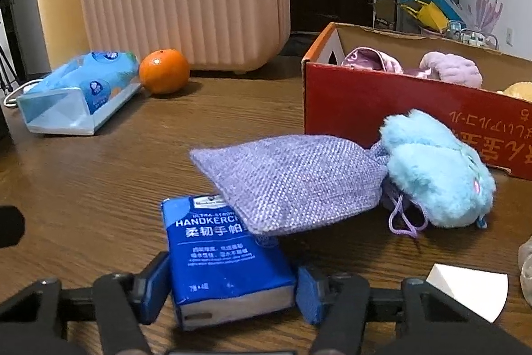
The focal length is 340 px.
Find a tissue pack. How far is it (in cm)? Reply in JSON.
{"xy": [229, 273], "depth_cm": 12.7}
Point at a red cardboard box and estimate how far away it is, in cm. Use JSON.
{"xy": [488, 116], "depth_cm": 20.1}
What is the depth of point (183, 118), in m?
0.347
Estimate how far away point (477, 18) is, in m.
1.597
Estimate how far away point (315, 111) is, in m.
0.262
